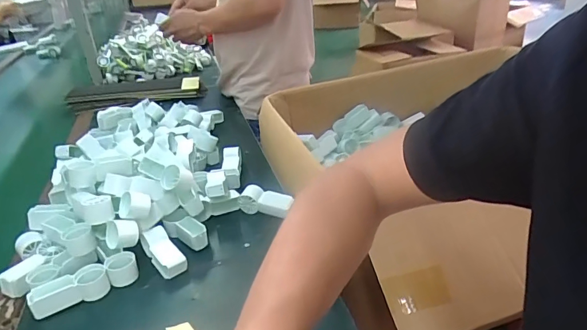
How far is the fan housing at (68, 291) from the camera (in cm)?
55.8
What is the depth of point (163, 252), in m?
0.592
